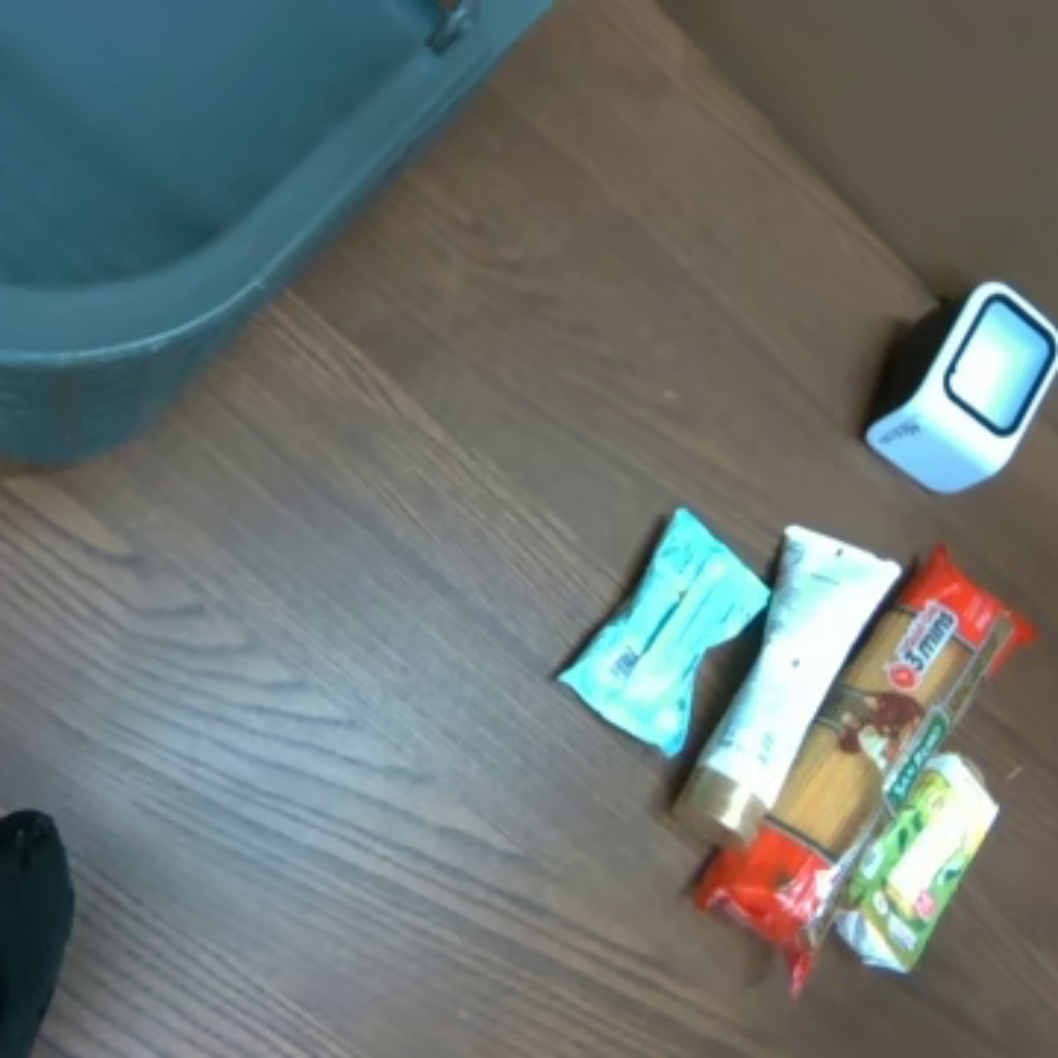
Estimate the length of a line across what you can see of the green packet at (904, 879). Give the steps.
Actual size: about 14.0 cm
Endpoints: (861, 956), (969, 764)
Size in the image = sqrt((969 - 861)^2 + (956 - 764)^2) = 220 px
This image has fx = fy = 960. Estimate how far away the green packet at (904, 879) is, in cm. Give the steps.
Distance from the camera = focal length * actual size / size in the image = 960 * 14.0 / 220 = 61.1 cm
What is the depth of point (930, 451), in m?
0.667
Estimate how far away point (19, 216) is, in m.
0.465
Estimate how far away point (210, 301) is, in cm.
28.8
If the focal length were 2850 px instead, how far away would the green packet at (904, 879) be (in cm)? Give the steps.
Distance from the camera = focal length * actual size / size in the image = 2850 * 14.0 / 220 = 181.4 cm
